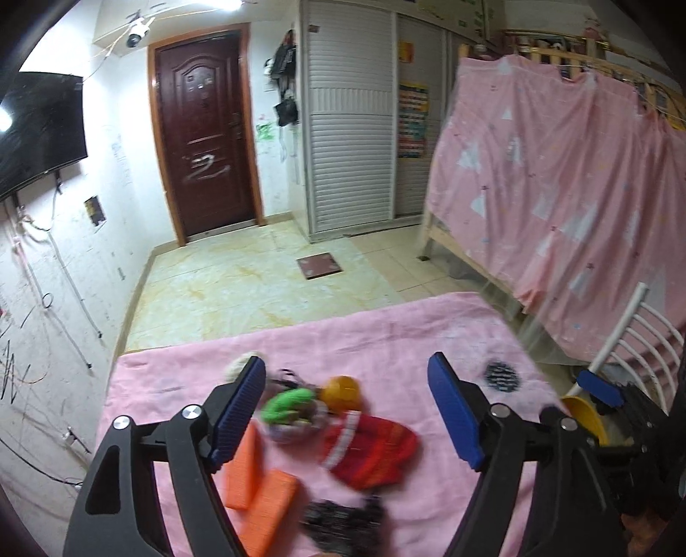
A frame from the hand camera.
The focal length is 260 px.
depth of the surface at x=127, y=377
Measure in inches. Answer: About 10.2 in.
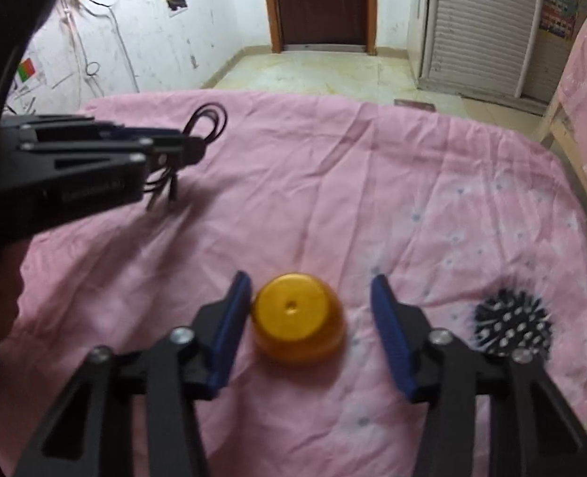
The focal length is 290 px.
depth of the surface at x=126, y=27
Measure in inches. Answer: About 37.9 in.
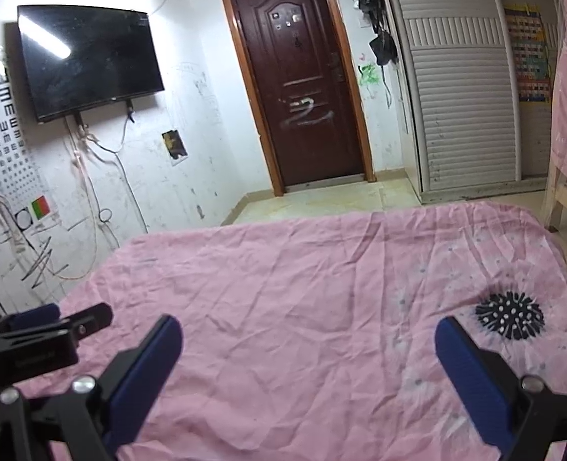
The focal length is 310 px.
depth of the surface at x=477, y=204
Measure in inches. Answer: About 10.9 in.
